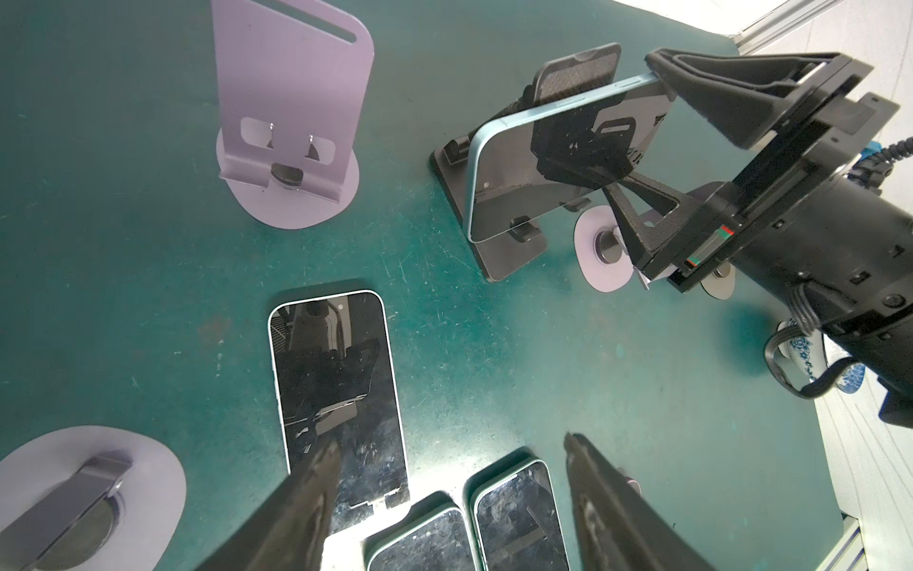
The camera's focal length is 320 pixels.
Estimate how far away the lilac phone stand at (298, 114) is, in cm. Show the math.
Physical size: about 6.1 cm
Opposite edges: (220, 114), (359, 114)
Apparent size = 359 - 220 = 139 px
Distance = focal length * physical size / apparent size = 320 * 6.1 / 139 = 14.0 cm
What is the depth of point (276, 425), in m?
0.199
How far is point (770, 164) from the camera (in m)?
0.146
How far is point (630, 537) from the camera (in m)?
0.064
